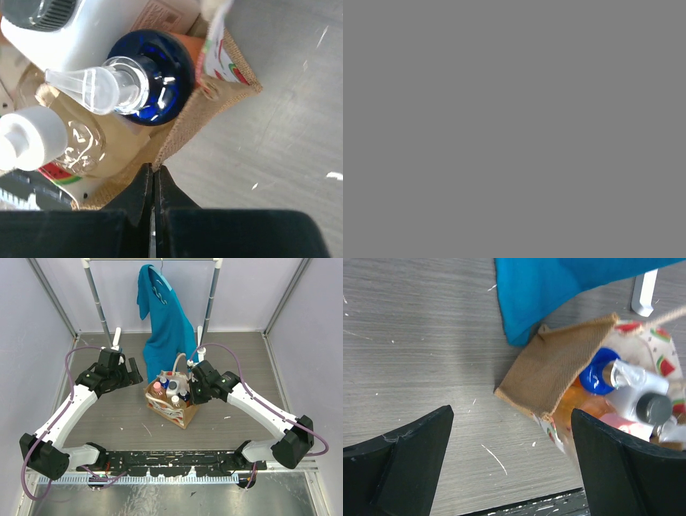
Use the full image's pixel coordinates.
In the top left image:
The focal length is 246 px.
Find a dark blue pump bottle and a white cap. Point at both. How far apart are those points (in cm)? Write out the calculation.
Dark blue pump bottle: at (156, 74), depth ~ 13.3 cm
White cap: at (24, 138), depth ~ 11.0 cm
Gap in the image plane ~ 6.9 cm
Depth gap = 13.3 - 11.0 = 2.3 cm
Distance = sqrt(gap in the image plane**2 + depth gap**2) = sqrt(6.9**2 + 2.3**2) = 7.3 cm
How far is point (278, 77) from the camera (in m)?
0.245
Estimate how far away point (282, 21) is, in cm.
22.6
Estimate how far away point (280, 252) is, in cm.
3.1
